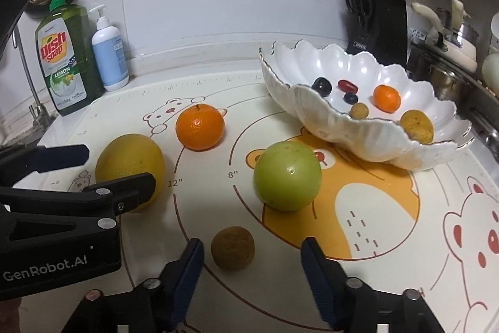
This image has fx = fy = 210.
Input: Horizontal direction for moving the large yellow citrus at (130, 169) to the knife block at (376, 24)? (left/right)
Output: right
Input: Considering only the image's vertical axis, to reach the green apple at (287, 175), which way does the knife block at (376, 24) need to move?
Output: down
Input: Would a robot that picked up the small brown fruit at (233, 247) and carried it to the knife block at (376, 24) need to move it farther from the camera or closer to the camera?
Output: farther
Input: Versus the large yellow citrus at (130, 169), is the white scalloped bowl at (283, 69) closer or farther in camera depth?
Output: farther
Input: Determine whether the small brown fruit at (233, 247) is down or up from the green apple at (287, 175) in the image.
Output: down
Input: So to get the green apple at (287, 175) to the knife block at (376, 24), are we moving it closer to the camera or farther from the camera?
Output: farther
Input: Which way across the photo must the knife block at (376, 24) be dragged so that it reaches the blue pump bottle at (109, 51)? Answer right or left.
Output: left
